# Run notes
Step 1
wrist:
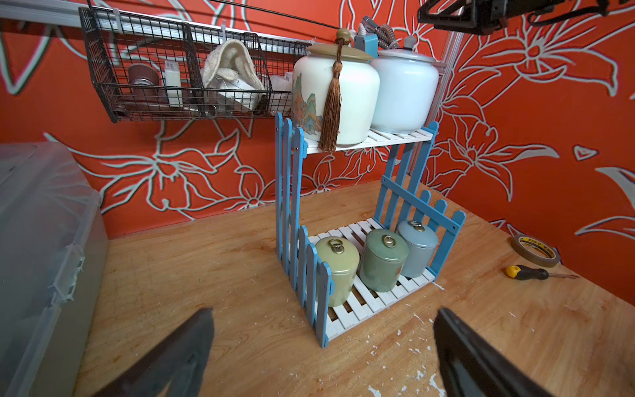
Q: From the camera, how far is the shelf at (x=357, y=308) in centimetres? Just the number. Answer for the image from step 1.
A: 39.8
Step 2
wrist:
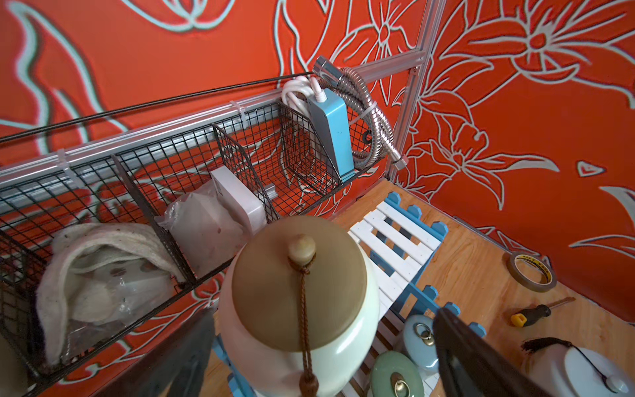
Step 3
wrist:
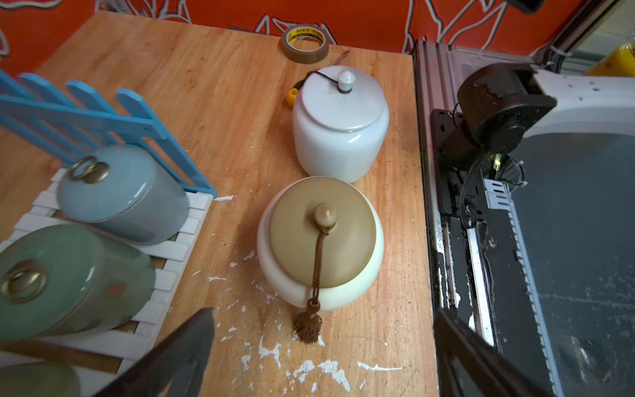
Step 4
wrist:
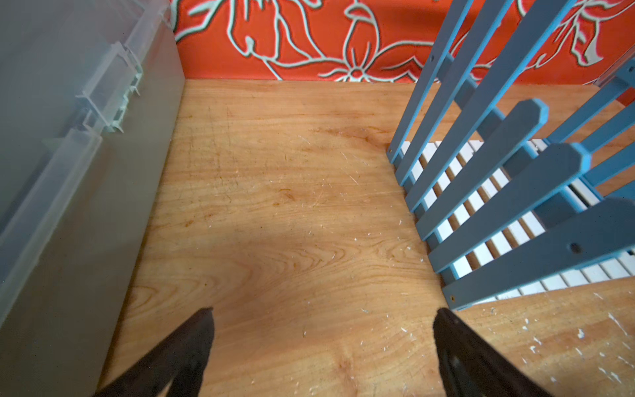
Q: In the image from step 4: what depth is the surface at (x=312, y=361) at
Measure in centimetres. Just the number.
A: 19.1
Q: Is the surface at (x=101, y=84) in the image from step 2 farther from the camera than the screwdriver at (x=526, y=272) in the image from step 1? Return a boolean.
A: false
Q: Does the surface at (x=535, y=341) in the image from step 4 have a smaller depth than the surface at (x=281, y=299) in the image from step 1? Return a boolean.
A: true
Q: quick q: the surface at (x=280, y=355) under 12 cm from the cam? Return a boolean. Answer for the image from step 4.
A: false
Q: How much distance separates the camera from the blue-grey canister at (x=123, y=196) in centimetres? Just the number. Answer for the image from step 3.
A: 19.9
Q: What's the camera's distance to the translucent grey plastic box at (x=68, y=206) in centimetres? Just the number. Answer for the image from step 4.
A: 13.4
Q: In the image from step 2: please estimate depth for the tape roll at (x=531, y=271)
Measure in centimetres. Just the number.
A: 59.2
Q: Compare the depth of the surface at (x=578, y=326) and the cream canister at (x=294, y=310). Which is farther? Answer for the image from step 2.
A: surface at (x=578, y=326)
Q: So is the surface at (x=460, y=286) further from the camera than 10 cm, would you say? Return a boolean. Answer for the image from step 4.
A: true
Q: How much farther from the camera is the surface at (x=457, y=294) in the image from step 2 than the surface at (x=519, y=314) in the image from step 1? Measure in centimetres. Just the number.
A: 10.0
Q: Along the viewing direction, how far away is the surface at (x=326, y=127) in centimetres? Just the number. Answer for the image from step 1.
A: 28.7
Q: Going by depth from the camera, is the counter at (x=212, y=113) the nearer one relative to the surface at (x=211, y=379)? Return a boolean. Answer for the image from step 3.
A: false
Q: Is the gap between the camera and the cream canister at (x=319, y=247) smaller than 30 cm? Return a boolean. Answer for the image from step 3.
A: true
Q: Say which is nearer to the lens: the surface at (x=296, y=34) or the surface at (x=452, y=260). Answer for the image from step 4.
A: surface at (x=452, y=260)
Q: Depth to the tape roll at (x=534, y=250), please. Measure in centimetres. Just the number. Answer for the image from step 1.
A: 61.5
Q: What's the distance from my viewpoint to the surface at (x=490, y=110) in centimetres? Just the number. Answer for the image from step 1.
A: 73.5
